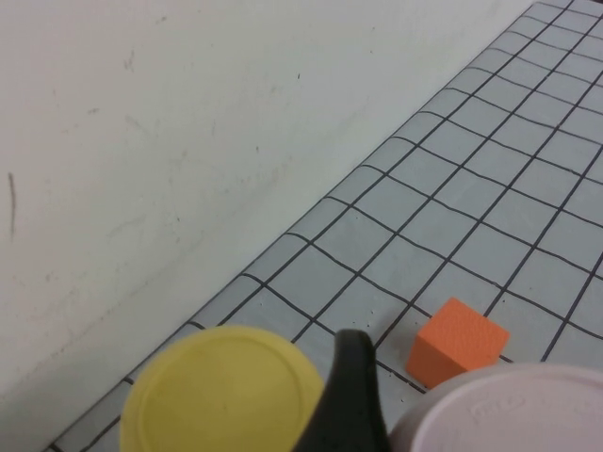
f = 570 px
- Which is closer: the spot at pixel (x=278, y=151), the spot at pixel (x=418, y=260)?
- the spot at pixel (x=278, y=151)
- Find the distance between the spot at pixel (x=590, y=344) and the camera. (in centimetres) No need to be exact.
- 40 cm
- Is the spot at pixel (x=510, y=349) farther from the camera than the spot at pixel (x=408, y=225), or is it the other way around?
- the spot at pixel (x=408, y=225)
